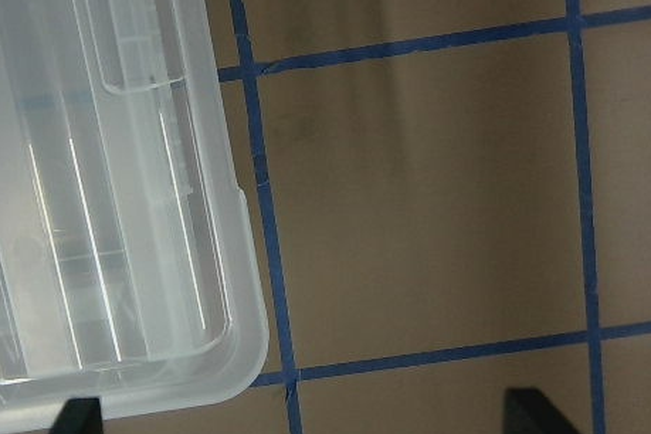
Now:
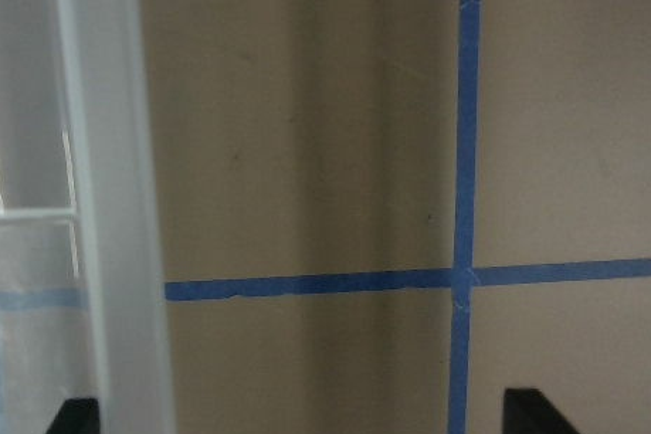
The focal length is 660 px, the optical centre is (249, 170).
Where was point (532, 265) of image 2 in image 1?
[625, 9]
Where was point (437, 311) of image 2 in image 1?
[558, 50]
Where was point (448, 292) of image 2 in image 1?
[565, 35]
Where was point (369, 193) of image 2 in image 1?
out of view
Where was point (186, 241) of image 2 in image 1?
[376, 15]
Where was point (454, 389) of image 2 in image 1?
[576, 108]
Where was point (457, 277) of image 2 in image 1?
[570, 23]
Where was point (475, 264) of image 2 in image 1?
[583, 12]
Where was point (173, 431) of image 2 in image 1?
[377, 155]
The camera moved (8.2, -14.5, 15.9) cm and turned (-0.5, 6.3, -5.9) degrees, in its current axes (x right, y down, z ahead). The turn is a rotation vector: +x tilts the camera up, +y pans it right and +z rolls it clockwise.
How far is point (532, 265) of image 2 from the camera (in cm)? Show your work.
Same point in image 1: (625, 9)
Lens distortion: small
Corrected for the turn = (625, 9) rotated by (0.5, -6.3, 5.9) degrees = (549, 46)
Shift in y = 46 - 265 = -219 px
Pixels from centre = 46 - 170 = -124 px
Depth = (focal length * move down - pixels from centre * move ahead) / shift = (660 * (-14.5) - (-124) * 15.9) / (-219) = (-9570 - (-1971.6)) / (-219) = -7598.4 / (-219) = 34.7 cm
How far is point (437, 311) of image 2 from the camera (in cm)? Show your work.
Same point in image 1: (558, 50)
Lens distortion: small
Corrected for the turn = (558, 50) rotated by (0.5, -6.3, 5.9) degrees = (484, 77)
Shift in y = 77 - 311 = -234 px
Pixels from centre = 77 - 170 = -93 px
Depth = (focal length * move down - pixels from centre * move ahead) / shift = (660 * (-14.5) - (-93) * 15.9) / (-234) = (-9570 - (-1478.7)) / (-234) = -8091.3 / (-234) = 34.6 cm
